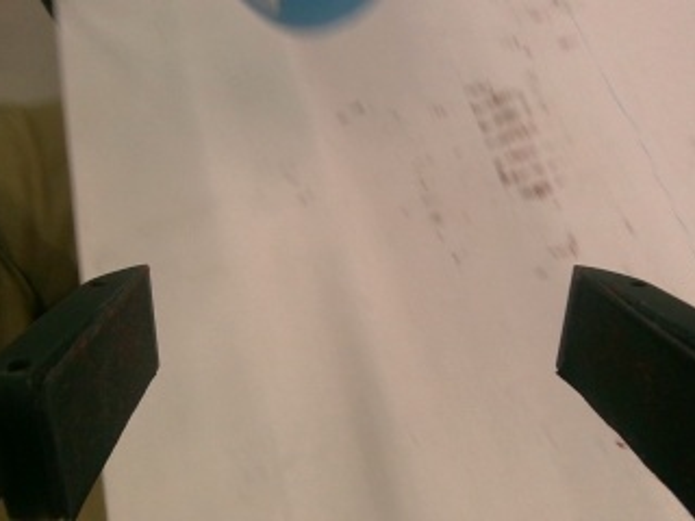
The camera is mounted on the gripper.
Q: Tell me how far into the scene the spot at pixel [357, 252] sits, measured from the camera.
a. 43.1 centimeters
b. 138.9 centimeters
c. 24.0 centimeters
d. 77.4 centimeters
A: c
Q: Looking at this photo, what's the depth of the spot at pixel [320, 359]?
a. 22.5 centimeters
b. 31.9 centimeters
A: a
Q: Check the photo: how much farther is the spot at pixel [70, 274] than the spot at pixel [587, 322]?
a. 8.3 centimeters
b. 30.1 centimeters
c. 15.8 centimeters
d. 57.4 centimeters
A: b
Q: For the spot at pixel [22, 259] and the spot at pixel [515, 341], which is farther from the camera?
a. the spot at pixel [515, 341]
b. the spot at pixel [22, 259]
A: b
